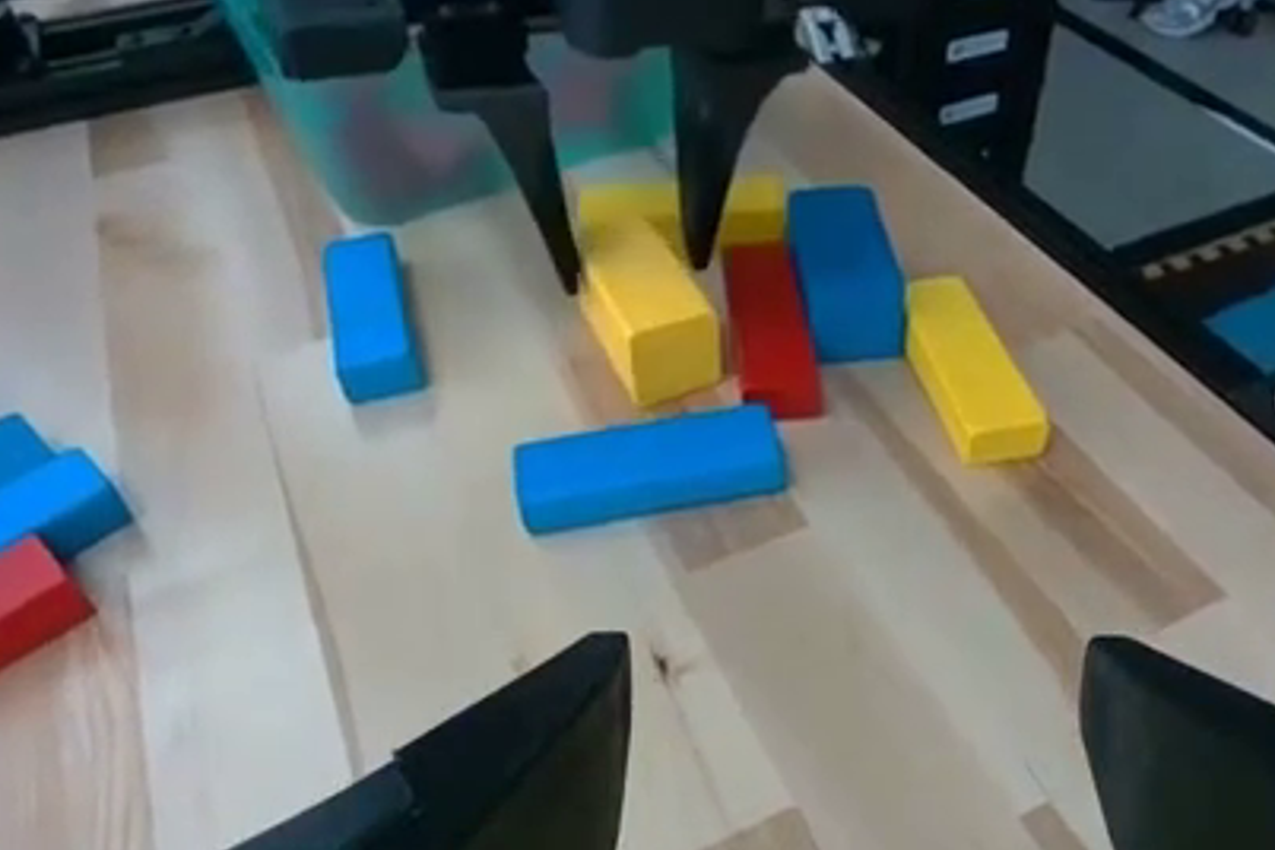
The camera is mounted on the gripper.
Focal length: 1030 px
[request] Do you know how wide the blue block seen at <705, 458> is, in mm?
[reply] 27 millimeters.
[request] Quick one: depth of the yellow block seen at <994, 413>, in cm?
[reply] 30.0 centimeters.
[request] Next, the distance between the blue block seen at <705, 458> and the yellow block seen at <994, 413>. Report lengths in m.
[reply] 0.085 meters.
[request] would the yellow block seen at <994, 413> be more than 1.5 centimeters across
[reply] Yes.
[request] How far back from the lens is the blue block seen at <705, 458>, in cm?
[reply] 29.0 centimeters.
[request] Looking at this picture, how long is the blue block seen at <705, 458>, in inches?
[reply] 3.0 inches.
